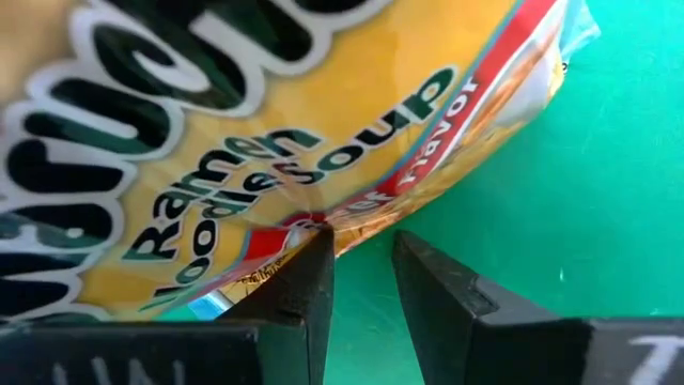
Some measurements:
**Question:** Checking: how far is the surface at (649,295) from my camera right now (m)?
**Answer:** 0.097

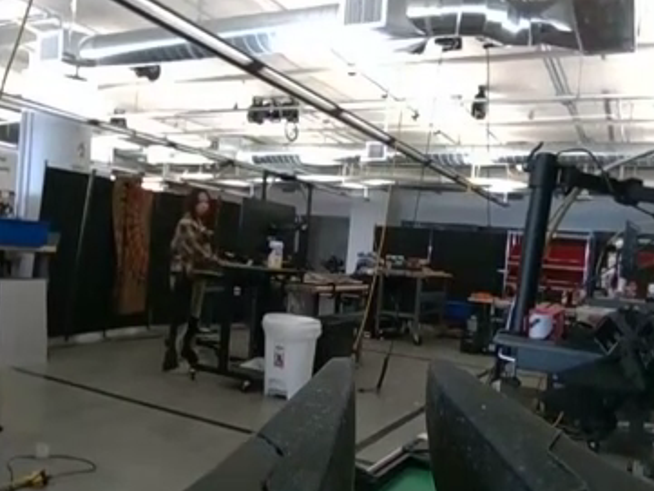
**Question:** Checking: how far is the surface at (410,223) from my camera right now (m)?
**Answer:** 5.868

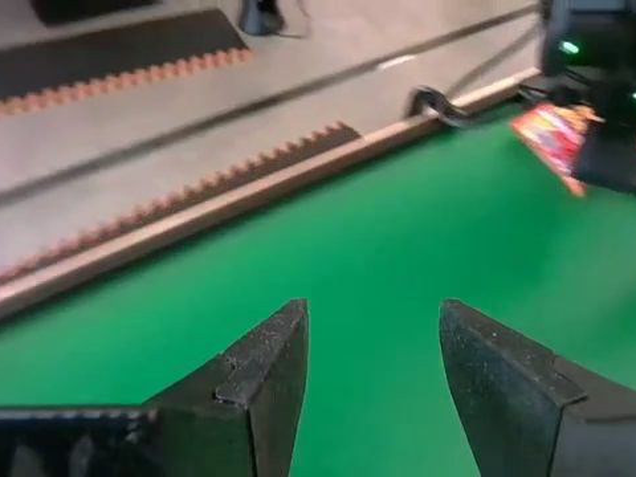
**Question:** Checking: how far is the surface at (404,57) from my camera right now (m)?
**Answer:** 2.158

